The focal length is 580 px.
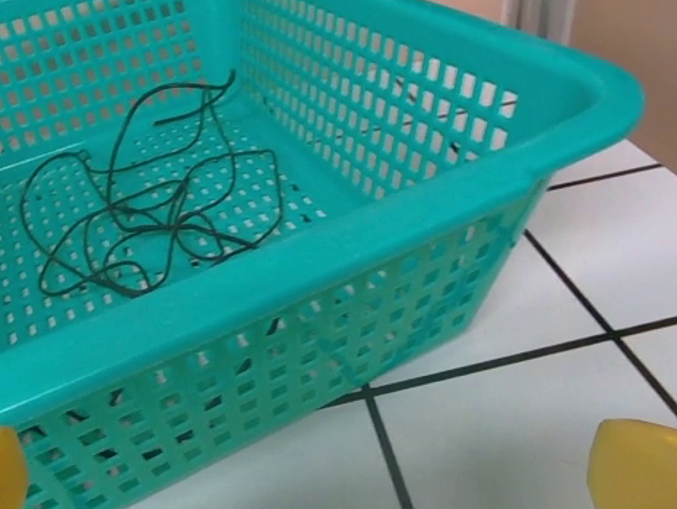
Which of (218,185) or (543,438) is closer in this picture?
(543,438)

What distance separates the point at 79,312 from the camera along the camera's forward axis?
0.862ft

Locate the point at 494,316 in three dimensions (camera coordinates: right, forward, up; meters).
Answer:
(0.065, 0.246, -0.026)

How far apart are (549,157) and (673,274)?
153 mm

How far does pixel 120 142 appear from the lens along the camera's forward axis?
0.389 m

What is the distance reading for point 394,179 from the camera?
27.8 cm

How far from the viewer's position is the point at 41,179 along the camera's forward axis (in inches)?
14.21

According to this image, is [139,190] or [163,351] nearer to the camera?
[163,351]

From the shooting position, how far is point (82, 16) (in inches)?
14.45

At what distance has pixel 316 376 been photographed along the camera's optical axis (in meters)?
0.187

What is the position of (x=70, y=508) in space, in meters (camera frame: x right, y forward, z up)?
(-0.079, 0.165, -0.075)

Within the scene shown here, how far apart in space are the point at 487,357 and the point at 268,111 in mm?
235

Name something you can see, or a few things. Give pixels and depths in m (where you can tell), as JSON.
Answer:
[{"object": "teal basket", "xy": [265, 277], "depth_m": 0.118}, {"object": "dark cable", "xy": [141, 228]}]

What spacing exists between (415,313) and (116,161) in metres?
0.260

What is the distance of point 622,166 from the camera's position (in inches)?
12.87

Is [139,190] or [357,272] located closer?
[357,272]

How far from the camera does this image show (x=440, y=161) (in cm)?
24.4

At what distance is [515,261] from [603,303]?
41mm
